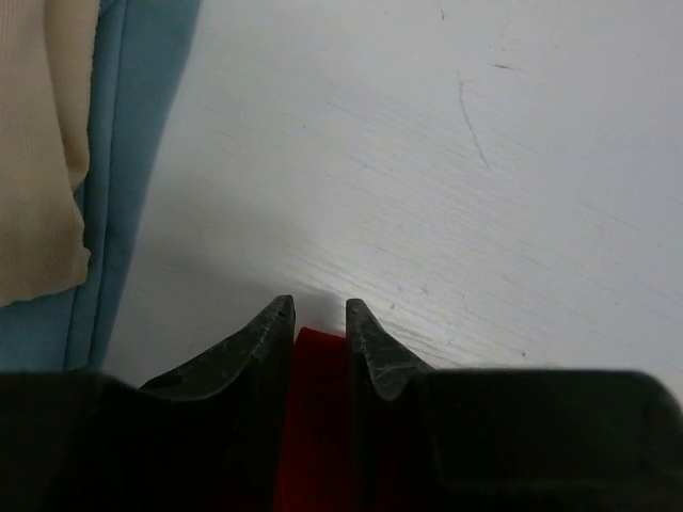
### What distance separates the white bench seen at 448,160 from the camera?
That's 184mm.

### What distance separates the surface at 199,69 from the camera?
That's 168mm.

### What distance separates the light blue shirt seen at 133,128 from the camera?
That's 153mm.

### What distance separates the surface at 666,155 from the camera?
That's 203mm.

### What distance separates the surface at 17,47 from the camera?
That's 94mm.

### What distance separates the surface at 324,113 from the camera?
That's 176mm.

